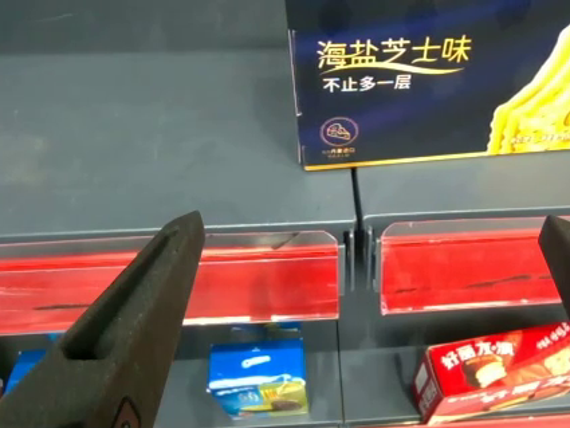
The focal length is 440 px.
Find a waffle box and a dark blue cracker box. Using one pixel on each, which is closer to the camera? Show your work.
Waffle box: at (443, 79), depth ≈ 17.6 cm
Dark blue cracker box: at (258, 387), depth ≈ 43.7 cm
Compare the depths: 17.6 < 43.7
Closer to the camera: waffle box
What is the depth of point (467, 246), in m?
0.191
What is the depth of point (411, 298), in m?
0.201
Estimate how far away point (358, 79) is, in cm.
17.2
